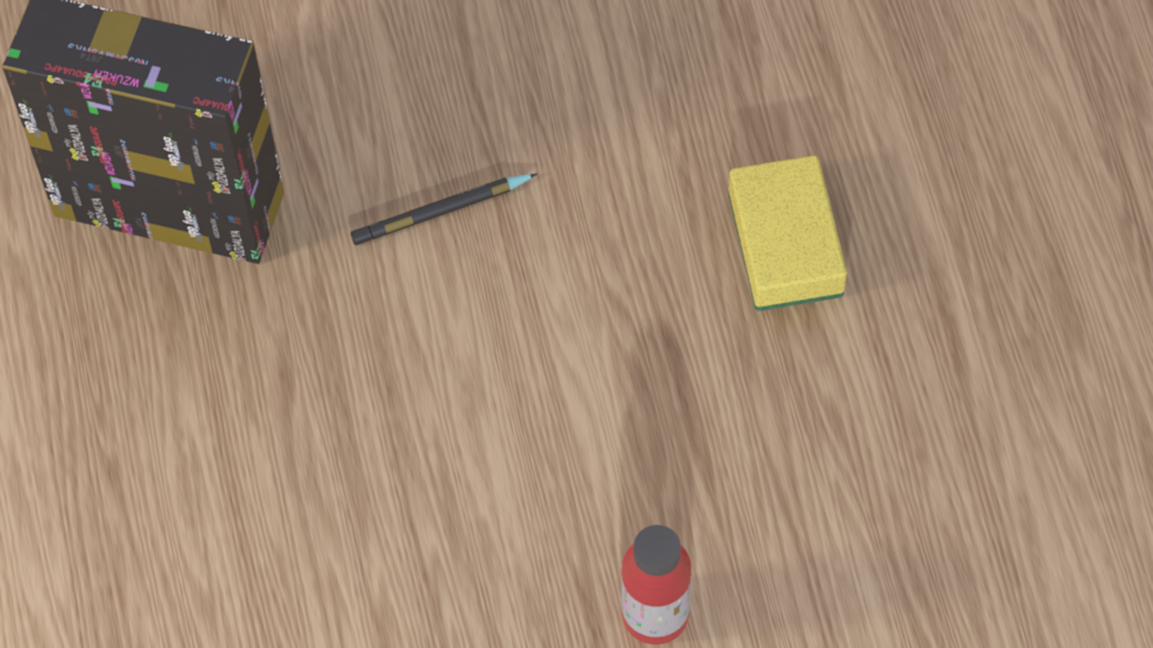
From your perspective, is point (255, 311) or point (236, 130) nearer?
point (236, 130)

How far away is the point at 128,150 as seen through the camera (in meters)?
2.064

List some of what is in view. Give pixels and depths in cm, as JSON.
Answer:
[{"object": "sponge", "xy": [786, 233], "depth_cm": 213.5}, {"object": "pen", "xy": [437, 209], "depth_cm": 217.6}]

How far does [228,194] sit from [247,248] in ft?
0.250

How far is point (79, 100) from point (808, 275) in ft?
1.672

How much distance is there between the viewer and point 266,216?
2156 mm

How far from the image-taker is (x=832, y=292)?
214.2cm

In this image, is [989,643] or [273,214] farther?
[273,214]

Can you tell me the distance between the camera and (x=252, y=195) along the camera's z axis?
2.104 meters

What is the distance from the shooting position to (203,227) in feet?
7.018

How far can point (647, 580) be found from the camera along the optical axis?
1956 mm

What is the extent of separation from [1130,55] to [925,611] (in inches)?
18.27

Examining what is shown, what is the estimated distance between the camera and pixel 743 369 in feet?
6.981

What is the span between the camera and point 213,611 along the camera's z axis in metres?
2.053

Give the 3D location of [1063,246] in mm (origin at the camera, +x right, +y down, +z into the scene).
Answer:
(343, -55, 2167)

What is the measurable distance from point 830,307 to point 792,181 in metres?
0.092

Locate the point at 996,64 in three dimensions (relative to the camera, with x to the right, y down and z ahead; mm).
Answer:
(305, -189, 2235)
